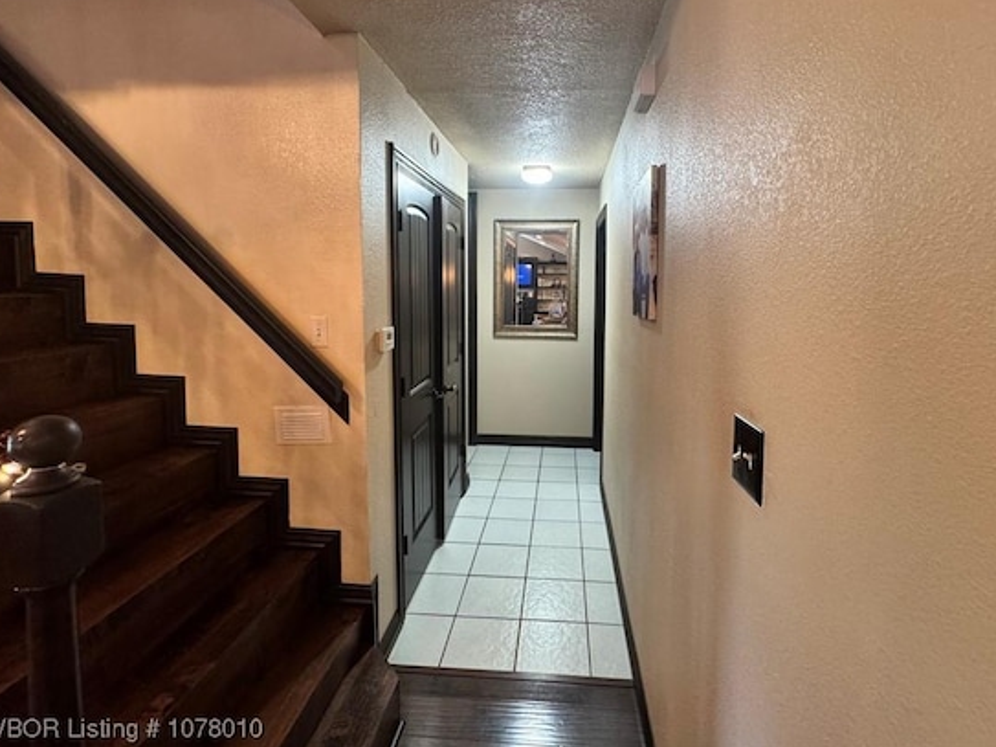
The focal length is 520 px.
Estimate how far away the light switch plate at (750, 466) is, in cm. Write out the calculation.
Endpoints: (735, 414), (761, 506)
Real size ≈ 16.3 cm
Apparent size = √((761 - 735)² + (506 - 414)²) = 96 px
Depth = focal length · real size / apparent size = 520 · 16.3 / 96 = 88.3 cm
